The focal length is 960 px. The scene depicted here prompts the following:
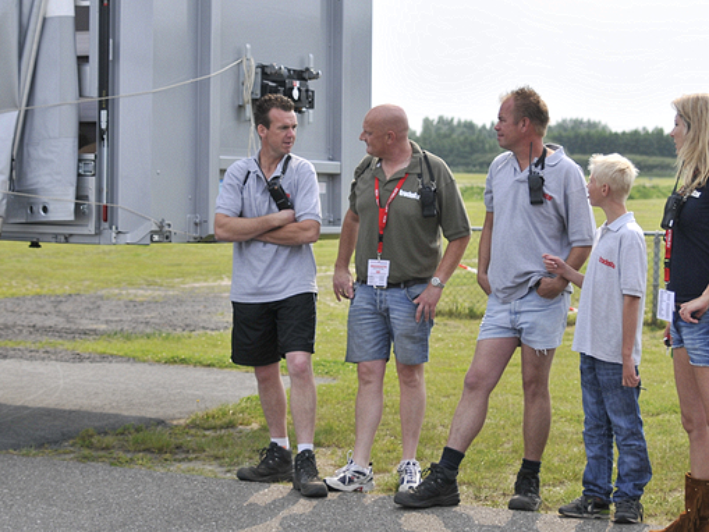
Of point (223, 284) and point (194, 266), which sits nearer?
point (223, 284)

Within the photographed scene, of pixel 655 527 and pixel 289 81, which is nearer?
pixel 655 527

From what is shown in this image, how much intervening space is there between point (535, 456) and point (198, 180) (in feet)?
8.85

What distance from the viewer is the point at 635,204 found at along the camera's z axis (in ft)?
96.5

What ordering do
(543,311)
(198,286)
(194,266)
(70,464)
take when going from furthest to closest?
(194,266), (198,286), (70,464), (543,311)

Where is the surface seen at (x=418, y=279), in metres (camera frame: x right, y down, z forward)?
(0.34, 0.07, 5.06)

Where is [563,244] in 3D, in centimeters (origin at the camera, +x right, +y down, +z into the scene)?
(105, -11, 478)

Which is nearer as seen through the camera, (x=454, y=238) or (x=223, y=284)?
(x=454, y=238)

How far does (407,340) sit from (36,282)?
15635mm

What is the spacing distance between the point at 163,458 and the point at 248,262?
4.53 ft

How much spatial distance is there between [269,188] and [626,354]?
84.7 inches

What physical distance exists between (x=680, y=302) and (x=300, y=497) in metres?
2.12

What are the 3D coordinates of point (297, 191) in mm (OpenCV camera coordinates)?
(-313, -412, 5351)

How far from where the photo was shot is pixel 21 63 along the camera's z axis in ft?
19.4

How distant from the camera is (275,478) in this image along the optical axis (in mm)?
5217

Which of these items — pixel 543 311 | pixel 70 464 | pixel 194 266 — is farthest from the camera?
pixel 194 266

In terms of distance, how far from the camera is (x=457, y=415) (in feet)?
15.8

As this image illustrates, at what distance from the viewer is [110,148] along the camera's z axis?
19.0ft

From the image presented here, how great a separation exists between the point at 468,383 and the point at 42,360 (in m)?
5.91

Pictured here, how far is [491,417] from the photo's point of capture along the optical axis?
267 inches

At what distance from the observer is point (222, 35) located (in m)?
6.10

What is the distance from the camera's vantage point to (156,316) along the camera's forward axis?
44.3 feet

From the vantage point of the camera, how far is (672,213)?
13.3 feet
